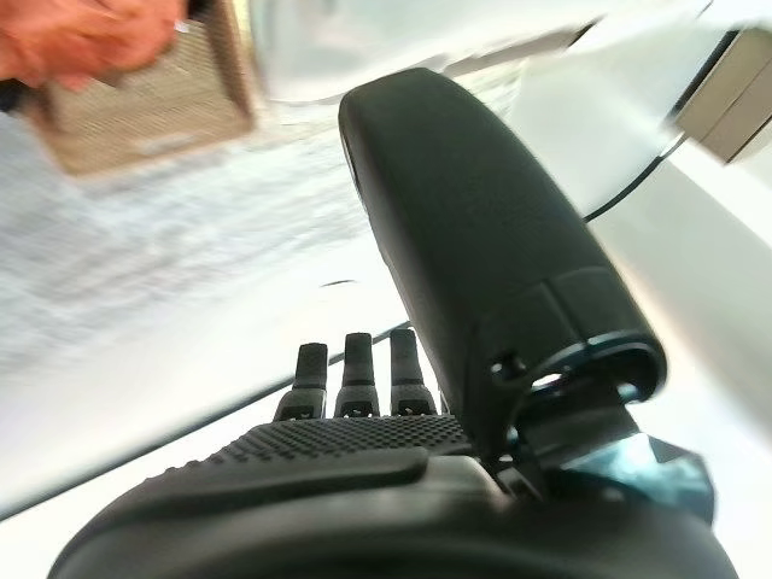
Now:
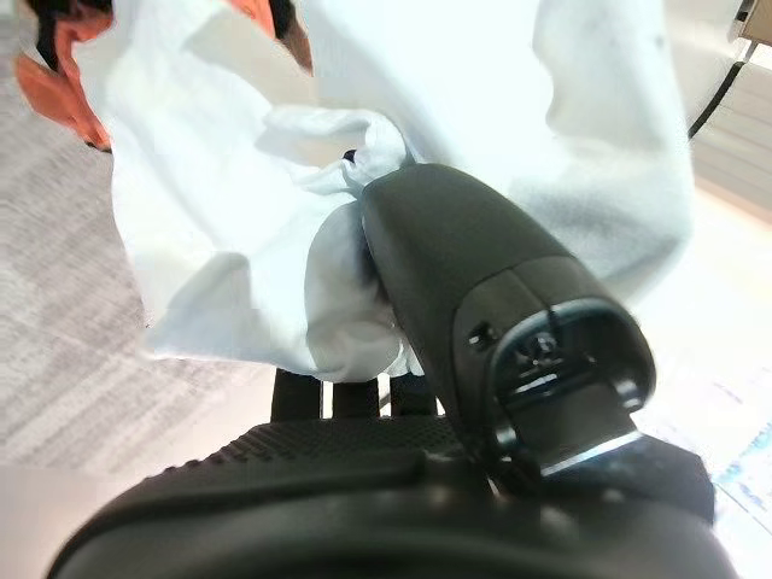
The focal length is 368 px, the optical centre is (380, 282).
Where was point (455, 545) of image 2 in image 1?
on the gripper
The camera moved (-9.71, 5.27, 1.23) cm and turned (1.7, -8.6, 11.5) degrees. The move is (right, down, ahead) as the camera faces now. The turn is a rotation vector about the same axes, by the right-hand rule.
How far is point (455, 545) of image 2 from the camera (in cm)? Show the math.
Match in image 1: it moves with the camera, so can't triangulate
Estimated depth ≈ 4.1 cm
